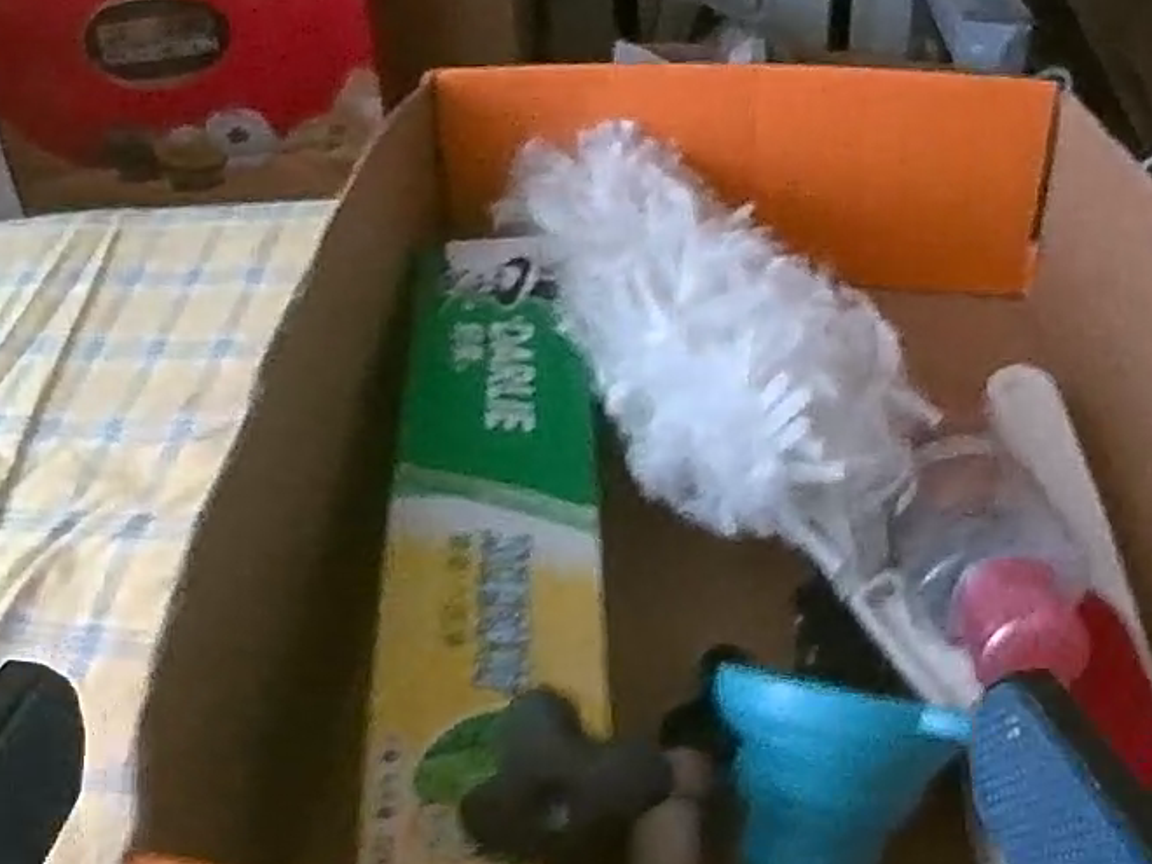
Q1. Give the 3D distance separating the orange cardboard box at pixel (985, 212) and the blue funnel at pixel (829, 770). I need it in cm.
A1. 25.3cm

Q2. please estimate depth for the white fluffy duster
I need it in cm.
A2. 25.9cm

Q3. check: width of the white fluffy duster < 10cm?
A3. Yes

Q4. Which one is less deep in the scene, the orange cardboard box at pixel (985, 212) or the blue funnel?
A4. The blue funnel

